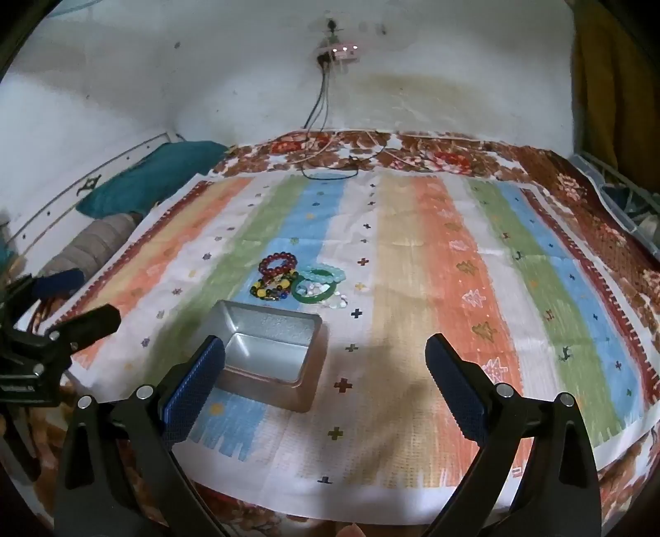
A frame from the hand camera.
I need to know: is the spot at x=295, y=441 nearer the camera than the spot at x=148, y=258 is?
Yes
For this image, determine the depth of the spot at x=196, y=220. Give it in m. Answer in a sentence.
The spot at x=196, y=220 sits 0.645 meters from the camera.
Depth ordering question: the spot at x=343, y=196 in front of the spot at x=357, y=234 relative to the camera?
No
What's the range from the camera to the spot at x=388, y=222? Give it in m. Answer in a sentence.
By my estimate, the spot at x=388, y=222 is 0.534 meters from the camera.
